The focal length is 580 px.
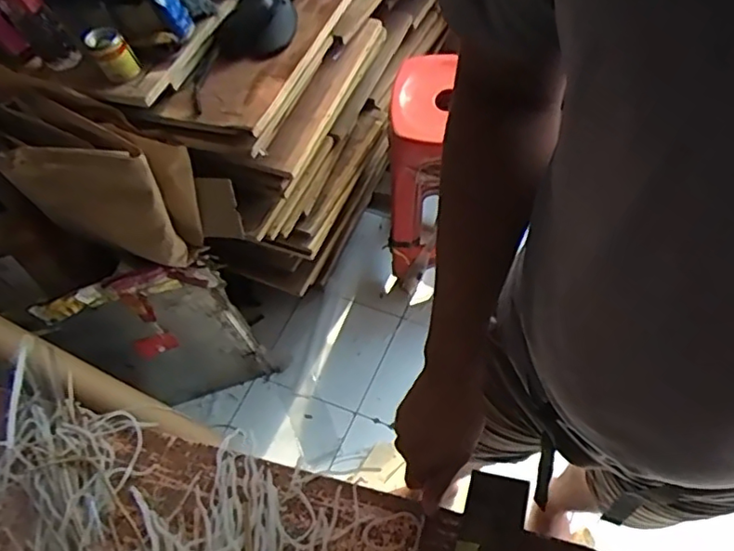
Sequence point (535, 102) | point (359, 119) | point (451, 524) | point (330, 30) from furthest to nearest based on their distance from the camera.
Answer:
1. point (359, 119)
2. point (330, 30)
3. point (451, 524)
4. point (535, 102)

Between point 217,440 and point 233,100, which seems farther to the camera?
point 217,440

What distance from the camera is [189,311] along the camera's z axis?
4.612ft

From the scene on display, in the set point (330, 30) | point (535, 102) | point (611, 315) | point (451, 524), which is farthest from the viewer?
point (330, 30)

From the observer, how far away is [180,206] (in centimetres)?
118.5

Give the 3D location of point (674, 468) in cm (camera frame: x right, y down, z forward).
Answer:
(21.0, 13.1, 35.9)

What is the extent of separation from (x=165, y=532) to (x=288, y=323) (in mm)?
1143

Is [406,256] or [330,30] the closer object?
[330,30]

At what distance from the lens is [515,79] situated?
1.422 ft

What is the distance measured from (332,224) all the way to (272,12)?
0.437 metres

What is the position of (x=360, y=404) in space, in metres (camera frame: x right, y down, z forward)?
(-0.010, 0.347, 1.545)

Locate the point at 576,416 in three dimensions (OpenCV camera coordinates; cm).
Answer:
(16.2, 10.9, 42.2)

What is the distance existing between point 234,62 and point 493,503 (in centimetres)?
89.9

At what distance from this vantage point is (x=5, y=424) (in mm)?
680

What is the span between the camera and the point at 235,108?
1.041 m

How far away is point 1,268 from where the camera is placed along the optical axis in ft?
4.290

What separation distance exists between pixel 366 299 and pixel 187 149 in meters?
0.762

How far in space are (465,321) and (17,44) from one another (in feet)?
3.646

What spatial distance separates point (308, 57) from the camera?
1.131m

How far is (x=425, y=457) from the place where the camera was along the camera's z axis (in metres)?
0.522

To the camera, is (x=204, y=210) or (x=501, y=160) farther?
(x=204, y=210)

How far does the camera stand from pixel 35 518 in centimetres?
61.2

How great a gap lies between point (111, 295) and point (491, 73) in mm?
1069
